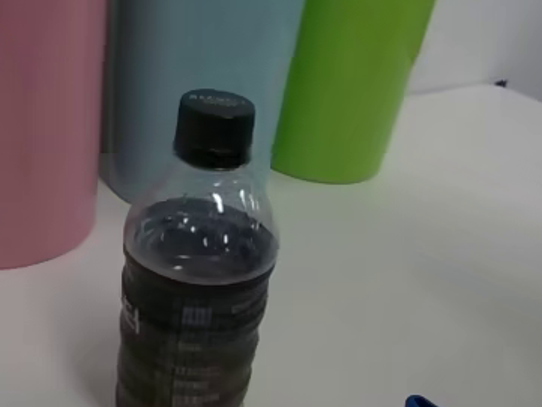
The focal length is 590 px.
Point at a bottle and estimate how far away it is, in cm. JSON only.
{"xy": [198, 265], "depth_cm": 23.6}
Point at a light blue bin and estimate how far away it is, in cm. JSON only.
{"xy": [182, 0], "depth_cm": 41.0}
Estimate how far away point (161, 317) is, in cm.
25.0
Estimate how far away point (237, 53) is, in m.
0.431
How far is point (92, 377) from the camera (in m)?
0.344
